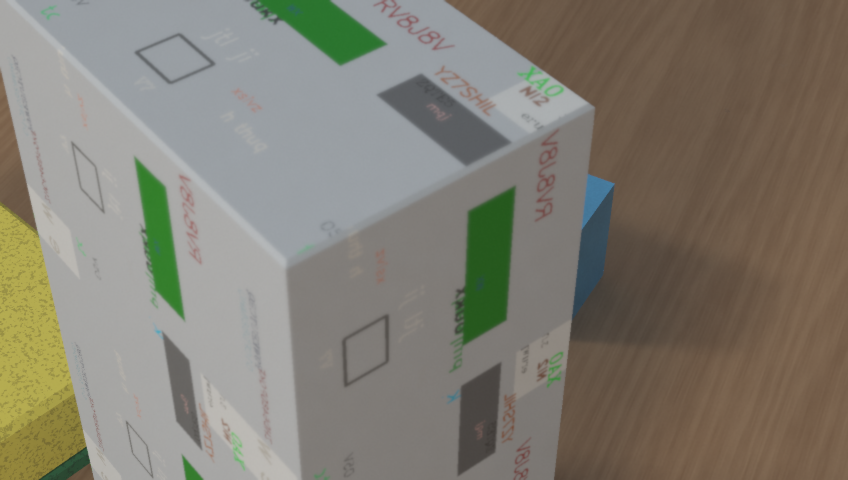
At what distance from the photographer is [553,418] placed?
290mm

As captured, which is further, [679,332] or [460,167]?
[679,332]

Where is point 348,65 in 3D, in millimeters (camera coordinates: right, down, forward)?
(-12, -29, 245)

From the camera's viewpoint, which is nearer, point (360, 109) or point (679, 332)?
point (360, 109)

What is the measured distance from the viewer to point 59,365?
1.276 ft

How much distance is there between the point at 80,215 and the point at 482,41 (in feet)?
0.28

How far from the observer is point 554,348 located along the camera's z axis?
0.901 ft

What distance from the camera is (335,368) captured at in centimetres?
23.3

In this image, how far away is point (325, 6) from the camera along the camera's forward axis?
25.8 centimetres

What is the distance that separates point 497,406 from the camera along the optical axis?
0.27 m

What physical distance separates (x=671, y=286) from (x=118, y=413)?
199 mm

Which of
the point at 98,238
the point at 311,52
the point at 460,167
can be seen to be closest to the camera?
the point at 460,167

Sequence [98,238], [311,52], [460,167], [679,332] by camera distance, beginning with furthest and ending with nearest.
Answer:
[679,332], [98,238], [311,52], [460,167]

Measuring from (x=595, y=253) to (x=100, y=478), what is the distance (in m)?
0.16

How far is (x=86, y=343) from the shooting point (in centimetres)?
31.5

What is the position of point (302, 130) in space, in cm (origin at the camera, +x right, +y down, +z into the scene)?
(-1.9, -1.7, 23.3)

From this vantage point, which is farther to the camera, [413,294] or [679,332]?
[679,332]

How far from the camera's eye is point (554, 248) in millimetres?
255

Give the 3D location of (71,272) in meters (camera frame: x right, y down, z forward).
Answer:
(-0.071, 0.007, 0.301)

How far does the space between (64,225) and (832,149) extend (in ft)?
0.99

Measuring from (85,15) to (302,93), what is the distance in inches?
1.72

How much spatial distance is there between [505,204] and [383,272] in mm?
24

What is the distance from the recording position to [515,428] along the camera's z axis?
282 mm
